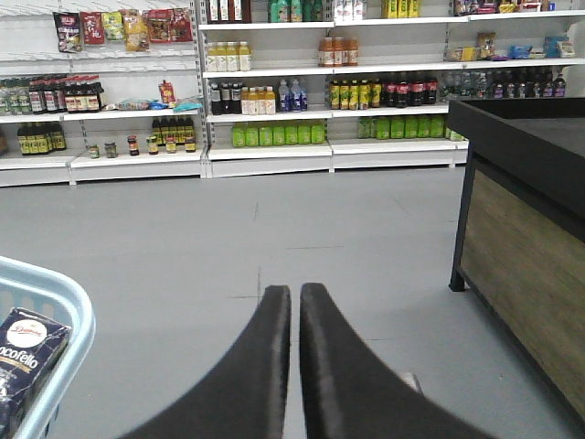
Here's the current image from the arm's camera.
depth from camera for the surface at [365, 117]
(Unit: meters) Around 3.5 meters.
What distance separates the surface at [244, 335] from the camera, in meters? Around 0.1 meters.
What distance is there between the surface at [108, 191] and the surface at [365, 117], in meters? Around 1.9 meters.
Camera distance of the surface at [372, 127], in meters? Around 3.5 meters.
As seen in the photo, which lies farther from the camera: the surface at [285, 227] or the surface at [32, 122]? The surface at [32, 122].
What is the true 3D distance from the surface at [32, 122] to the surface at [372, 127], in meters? Around 2.5 meters.
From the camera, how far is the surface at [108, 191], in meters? Around 3.1 meters.
